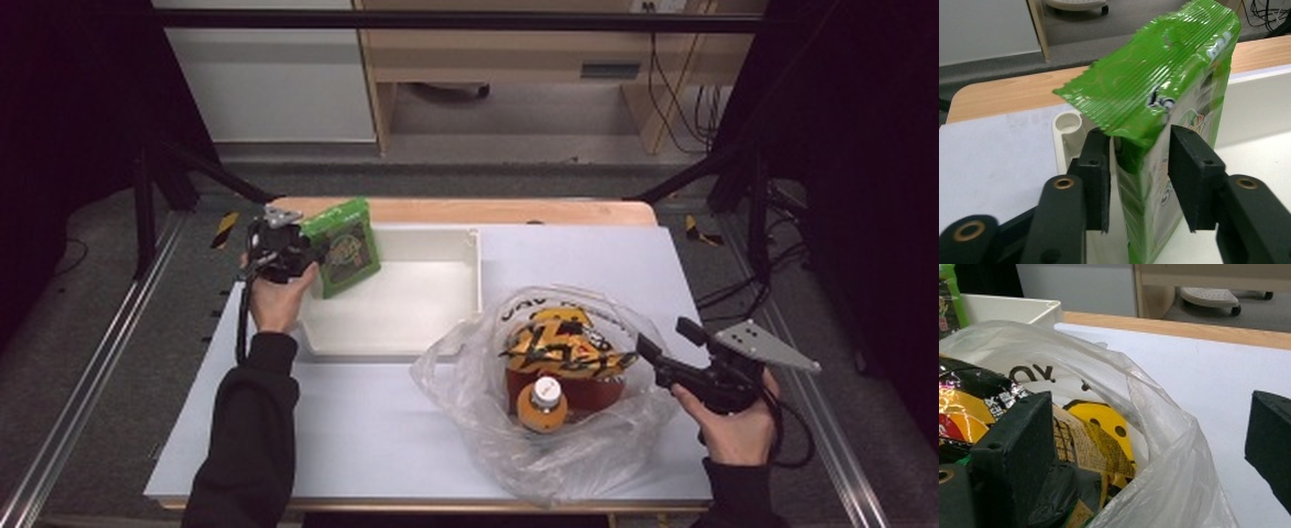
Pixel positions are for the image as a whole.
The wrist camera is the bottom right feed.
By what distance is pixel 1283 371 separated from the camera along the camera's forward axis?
35.9 centimetres

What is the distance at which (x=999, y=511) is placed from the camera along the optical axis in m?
0.070

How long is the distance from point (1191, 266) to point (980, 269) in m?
1.040

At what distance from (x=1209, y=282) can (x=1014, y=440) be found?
1518 mm

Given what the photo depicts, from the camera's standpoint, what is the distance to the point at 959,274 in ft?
4.858

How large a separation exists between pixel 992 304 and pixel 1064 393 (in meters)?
0.273

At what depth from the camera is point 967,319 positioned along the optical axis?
49.4cm

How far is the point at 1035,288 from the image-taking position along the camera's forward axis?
1.806 m

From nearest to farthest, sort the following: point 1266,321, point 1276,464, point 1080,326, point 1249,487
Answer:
point 1276,464 → point 1249,487 → point 1080,326 → point 1266,321

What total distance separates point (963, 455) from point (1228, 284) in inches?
58.19

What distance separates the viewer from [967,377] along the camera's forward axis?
0.515 feet

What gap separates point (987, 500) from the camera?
0.227ft

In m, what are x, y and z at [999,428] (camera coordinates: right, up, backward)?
(-0.029, -0.008, -0.077)

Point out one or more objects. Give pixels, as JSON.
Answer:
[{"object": "clear plastic bag", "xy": [1159, 502]}]

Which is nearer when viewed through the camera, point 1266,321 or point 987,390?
point 987,390

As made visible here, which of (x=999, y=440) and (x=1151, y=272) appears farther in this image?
(x=1151, y=272)

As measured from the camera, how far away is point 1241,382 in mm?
352

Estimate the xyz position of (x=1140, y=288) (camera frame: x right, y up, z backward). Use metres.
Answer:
(0.135, 0.558, -1.560)
